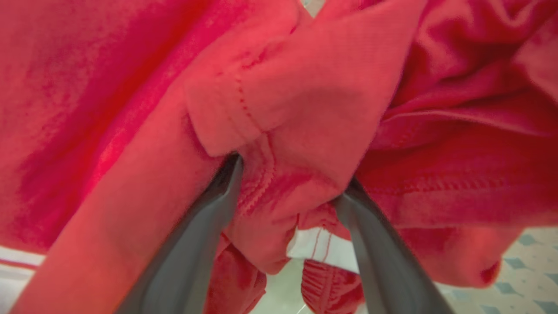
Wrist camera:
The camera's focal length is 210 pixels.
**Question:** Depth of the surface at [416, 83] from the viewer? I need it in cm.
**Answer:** The depth is 7.3 cm.

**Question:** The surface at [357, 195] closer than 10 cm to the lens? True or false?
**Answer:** True

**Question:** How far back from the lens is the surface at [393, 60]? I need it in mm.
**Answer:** 67 mm or so.

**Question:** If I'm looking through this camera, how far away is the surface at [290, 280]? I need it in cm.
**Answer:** 15.6 cm, roughly.

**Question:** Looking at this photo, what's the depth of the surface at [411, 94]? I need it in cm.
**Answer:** Roughly 7.5 cm.

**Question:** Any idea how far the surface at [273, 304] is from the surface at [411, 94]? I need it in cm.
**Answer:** Around 16.6 cm.

